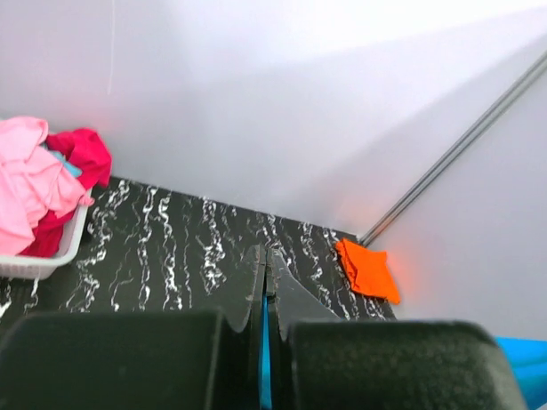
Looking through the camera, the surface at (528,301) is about 825 mm away.
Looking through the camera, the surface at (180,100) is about 794 mm away.
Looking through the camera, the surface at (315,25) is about 735 mm away.
